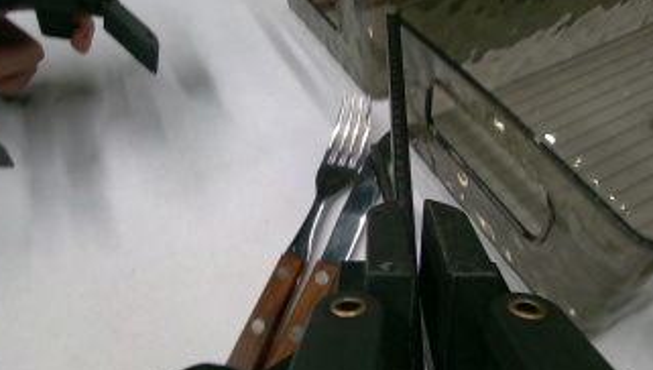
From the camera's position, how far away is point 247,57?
33.9 cm

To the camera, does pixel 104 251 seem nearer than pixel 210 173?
Yes

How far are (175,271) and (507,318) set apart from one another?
0.194m

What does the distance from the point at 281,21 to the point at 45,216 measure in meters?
0.218

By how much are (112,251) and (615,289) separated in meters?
0.232

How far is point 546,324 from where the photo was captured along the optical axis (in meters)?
0.060

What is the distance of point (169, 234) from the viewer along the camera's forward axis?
0.242m

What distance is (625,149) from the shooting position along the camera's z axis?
0.746 ft

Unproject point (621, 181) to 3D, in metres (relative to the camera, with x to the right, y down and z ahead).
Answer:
(0.152, -0.002, 0.214)

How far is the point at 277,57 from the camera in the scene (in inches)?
13.09

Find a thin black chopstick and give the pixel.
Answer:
(393, 90)

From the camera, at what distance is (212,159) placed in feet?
0.900

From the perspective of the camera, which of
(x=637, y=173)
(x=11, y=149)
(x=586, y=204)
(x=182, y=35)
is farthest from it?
(x=182, y=35)

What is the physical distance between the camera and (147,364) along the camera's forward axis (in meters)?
0.197

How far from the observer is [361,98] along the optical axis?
260 mm

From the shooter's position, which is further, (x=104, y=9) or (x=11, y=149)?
(x=11, y=149)

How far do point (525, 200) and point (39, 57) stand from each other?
312 millimetres

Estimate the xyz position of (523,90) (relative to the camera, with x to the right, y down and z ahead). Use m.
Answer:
(0.124, -0.060, 0.270)
